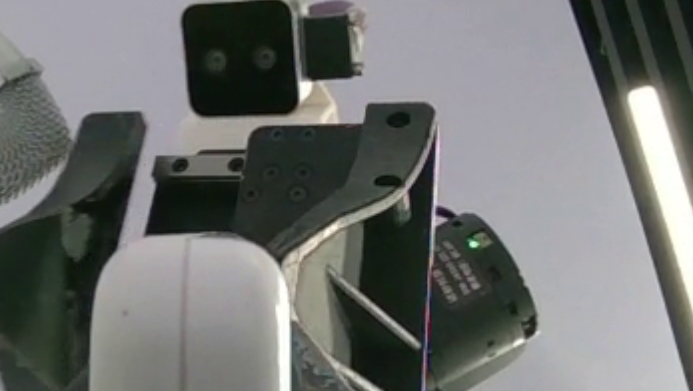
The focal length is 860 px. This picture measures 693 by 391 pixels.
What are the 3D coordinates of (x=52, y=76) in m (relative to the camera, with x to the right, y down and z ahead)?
(-0.302, -0.122, 0.855)

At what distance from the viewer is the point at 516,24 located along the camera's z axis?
998mm

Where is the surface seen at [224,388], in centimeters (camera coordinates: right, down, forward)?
(-1.0, 1.6, 7.1)

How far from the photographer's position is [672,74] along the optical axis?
8.831ft

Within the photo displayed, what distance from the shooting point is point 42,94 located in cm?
28.0

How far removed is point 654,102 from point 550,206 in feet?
6.33

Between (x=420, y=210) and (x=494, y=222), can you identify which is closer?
(x=420, y=210)

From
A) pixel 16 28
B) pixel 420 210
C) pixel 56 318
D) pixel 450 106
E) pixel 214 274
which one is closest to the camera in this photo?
pixel 214 274

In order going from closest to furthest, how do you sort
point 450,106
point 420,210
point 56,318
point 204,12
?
point 56,318
point 420,210
point 204,12
point 450,106

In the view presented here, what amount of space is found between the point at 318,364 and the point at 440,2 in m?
0.89

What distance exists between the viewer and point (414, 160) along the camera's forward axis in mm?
245

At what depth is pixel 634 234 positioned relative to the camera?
102.5 cm

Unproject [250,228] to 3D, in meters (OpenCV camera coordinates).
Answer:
(-0.029, 0.010, 0.255)

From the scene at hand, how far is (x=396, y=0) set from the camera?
0.96 m

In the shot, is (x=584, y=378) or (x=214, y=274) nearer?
(x=214, y=274)

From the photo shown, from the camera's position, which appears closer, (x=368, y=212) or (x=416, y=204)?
(x=368, y=212)

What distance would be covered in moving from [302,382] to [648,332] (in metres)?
0.98

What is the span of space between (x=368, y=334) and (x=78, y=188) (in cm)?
9.2

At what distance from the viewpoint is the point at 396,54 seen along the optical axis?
95.7 centimetres

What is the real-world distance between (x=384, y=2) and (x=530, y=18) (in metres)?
0.17

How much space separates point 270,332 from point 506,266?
0.27 meters

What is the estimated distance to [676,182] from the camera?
9.150 feet

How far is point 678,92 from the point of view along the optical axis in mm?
2691
